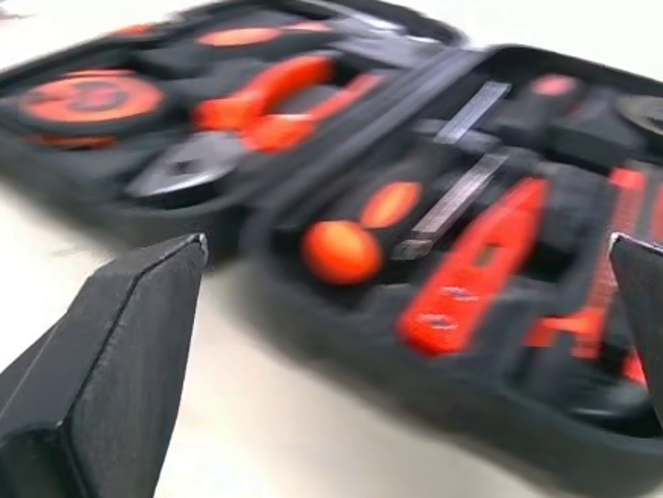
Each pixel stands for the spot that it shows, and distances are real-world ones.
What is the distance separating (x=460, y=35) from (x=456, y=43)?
0.011 m

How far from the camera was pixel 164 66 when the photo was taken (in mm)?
278

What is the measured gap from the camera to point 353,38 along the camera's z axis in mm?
325

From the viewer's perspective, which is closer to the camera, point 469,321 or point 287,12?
point 469,321

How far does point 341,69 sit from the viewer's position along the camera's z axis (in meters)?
0.305

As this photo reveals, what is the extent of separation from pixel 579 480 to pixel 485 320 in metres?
0.047

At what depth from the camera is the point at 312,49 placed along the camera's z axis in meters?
0.308

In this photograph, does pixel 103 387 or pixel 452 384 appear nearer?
pixel 103 387

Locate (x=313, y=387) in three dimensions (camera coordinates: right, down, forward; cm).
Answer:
(-0.5, 3.9, 17.4)

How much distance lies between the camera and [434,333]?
0.547 feet

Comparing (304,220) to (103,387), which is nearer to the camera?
(103,387)

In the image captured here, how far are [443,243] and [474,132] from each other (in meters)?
0.075

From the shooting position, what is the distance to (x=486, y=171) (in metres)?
0.234

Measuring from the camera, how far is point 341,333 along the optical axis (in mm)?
167

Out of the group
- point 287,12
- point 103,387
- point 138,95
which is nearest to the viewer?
point 103,387

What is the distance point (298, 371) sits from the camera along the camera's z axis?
0.584ft

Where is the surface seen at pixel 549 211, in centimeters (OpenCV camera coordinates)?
(7.9, -1.3, 21.6)

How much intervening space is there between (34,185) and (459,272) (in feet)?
0.504

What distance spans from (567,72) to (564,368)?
213mm

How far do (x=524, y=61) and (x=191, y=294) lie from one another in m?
0.285

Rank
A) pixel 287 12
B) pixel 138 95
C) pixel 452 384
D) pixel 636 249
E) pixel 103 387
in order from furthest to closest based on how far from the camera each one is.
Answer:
1. pixel 287 12
2. pixel 138 95
3. pixel 452 384
4. pixel 636 249
5. pixel 103 387

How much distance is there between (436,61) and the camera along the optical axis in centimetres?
30.4

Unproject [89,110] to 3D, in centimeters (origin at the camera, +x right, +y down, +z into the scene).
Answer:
(-9.3, -5.4, 23.7)
